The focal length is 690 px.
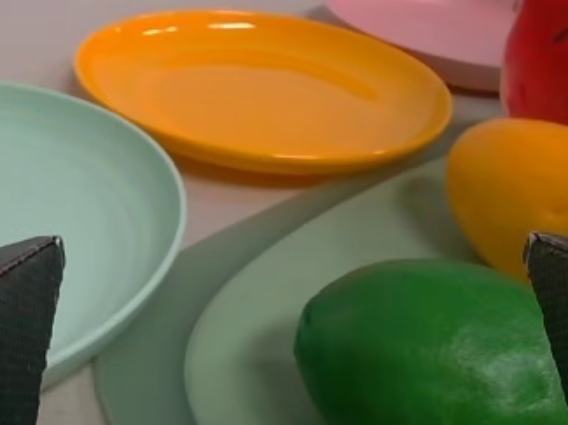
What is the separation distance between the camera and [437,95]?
363 millimetres

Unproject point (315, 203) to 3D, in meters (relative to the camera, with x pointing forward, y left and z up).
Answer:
(0.288, -0.013, 0.004)

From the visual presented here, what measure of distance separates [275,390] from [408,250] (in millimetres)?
94

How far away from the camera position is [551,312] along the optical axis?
0.328 ft

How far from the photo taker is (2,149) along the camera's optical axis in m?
0.284

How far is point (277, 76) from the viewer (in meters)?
0.400

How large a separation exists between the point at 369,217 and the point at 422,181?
1.79 inches

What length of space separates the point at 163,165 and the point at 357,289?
0.111 m

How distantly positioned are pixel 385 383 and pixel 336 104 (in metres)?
0.244

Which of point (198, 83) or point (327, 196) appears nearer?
point (327, 196)

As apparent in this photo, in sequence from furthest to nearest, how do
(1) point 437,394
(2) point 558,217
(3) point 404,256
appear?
(3) point 404,256 → (2) point 558,217 → (1) point 437,394

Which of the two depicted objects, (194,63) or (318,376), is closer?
(318,376)

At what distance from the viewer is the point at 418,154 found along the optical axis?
1.109ft

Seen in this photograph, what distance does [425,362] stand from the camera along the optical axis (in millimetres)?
154

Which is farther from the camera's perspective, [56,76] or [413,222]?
[56,76]

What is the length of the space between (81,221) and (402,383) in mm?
143

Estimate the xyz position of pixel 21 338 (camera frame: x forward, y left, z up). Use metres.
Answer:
(0.084, 0.033, -0.016)

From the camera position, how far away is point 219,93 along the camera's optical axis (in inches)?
14.52

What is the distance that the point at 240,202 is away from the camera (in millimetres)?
284

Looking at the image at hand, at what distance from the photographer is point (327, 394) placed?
0.159 metres

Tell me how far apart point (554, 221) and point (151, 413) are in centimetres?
13.5

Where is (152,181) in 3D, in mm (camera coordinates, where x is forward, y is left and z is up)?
(253, 49, 12)

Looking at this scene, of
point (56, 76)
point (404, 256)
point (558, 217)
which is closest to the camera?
point (558, 217)
